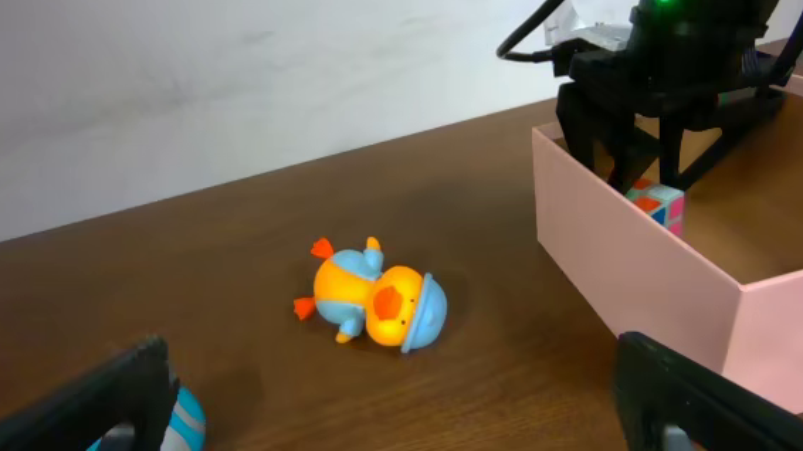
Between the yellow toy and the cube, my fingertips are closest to the yellow toy.
